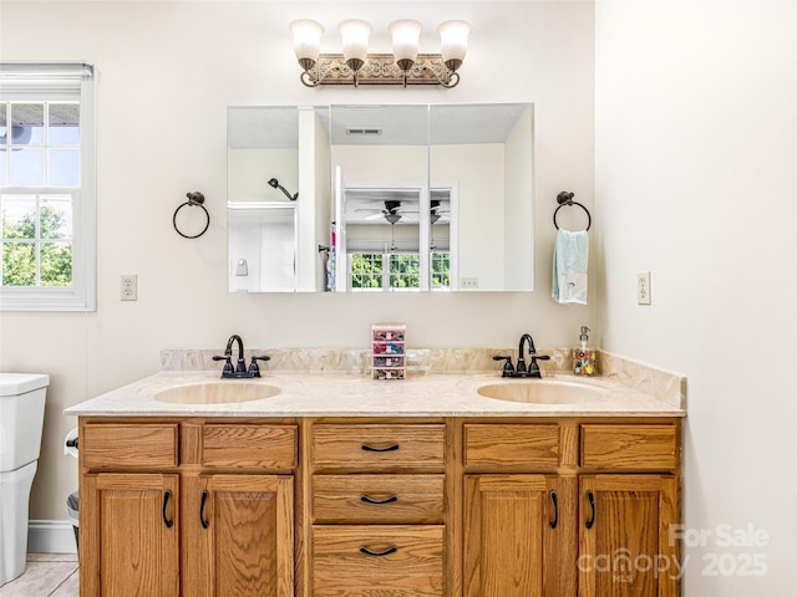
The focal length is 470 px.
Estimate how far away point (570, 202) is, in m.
2.020
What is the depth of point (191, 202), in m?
2.039
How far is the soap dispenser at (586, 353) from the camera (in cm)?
196.5
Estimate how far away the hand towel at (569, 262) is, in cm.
192.9
